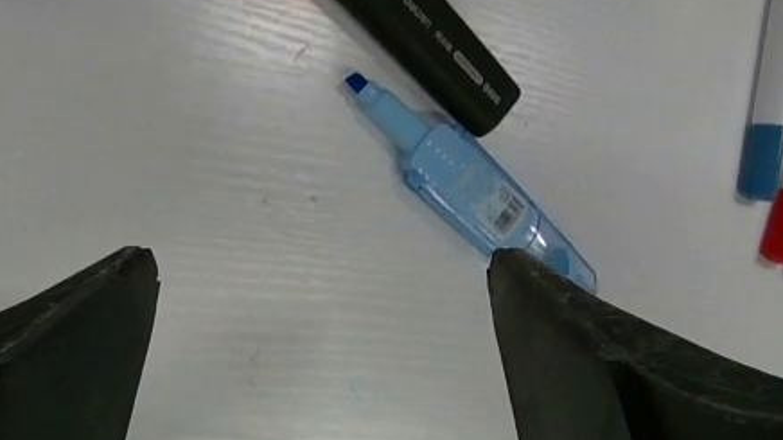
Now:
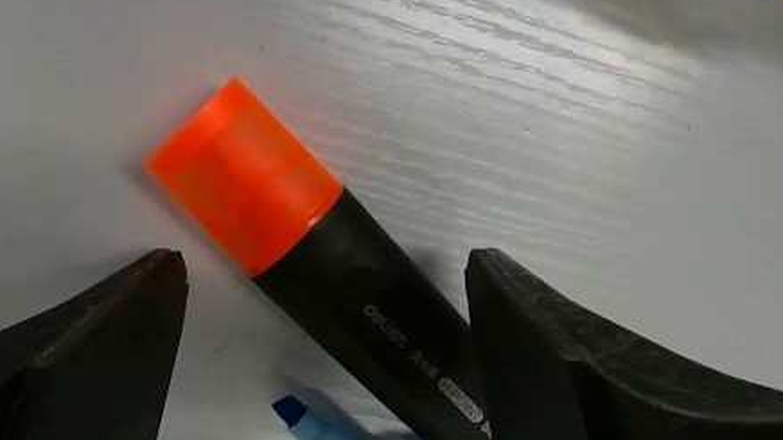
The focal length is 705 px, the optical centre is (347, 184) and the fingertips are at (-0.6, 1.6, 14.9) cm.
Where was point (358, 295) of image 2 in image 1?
out of view
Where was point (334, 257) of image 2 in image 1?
out of view
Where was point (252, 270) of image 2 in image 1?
out of view
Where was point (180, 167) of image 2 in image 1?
out of view
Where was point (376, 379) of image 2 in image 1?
[413, 55]
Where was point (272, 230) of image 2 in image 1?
out of view
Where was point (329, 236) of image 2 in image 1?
out of view
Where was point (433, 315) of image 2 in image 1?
[445, 11]
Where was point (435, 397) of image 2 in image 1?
[452, 67]
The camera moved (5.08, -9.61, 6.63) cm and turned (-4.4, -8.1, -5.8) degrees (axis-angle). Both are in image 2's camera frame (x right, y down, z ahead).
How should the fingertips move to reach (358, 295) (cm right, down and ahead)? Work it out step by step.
Same point in image 1: out of view, so can't triangulate
Estimated depth ≈ 14.4 cm
Right of the camera = (x - centre x) × depth / focal length = (358 - 347) × 14.4 / 705 = 0.2 cm
Down from the camera = (y - centre y) × depth / focal length = (295 - 184) × 14.4 / 705 = 2.3 cm
From the fingertips = (right, down, depth) - fingertips = (0.2, 2.3, 14.4) - (-0.6, 1.6, 14.9) = (0.8, 0.7, -0.5) cm
Would the fingertips close on that exact spot? yes
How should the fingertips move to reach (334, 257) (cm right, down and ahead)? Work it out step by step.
Same point in image 1: out of view, so can't triangulate
Estimated depth ≈ 14.2 cm
Right of the camera = (x - centre x) × depth / focal length = (334 - 347) × 14.2 / 705 = -0.3 cm
Down from the camera = (y - centre y) × depth / focal length = (257 - 184) × 14.2 / 705 = 1.5 cm
From the fingertips = (right, down, depth) - fingertips = (-0.3, 1.5, 14.2) - (-0.6, 1.6, 14.9) = (0.3, -0.1, -0.7) cm
Would the fingertips close on that exact spot? yes
